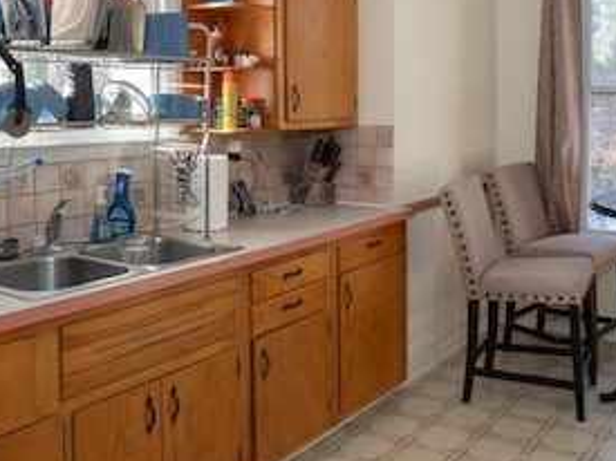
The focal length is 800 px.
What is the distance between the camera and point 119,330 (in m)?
2.31

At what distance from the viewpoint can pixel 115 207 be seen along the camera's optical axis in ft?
9.53

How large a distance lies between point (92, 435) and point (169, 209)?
3.97 feet

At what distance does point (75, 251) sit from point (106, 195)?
0.31 meters

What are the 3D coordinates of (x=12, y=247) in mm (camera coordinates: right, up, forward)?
(-920, -41, 2616)

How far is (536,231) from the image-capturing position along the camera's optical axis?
13.9ft

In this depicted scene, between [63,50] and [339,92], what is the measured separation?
1.49 meters

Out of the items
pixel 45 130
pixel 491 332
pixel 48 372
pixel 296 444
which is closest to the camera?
pixel 48 372

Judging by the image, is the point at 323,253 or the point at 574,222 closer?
the point at 323,253

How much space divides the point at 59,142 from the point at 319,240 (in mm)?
995

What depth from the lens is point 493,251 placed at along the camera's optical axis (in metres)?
3.81

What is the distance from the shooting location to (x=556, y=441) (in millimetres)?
3260

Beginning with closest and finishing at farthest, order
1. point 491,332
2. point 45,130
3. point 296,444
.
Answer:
point 45,130 < point 296,444 < point 491,332

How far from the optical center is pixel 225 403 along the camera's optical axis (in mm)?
2703

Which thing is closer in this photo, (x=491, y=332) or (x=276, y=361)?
(x=276, y=361)

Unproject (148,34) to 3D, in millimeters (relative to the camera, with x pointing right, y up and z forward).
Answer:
(-538, 671, 2702)

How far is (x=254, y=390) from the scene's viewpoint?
284cm

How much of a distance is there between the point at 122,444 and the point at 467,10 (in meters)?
2.92

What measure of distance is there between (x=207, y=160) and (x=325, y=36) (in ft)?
2.95

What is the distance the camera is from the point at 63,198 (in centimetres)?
285

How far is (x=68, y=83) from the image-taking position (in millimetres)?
2791

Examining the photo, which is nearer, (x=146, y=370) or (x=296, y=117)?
(x=146, y=370)

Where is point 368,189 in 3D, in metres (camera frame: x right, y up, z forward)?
(0.29, 0.20, 3.77)
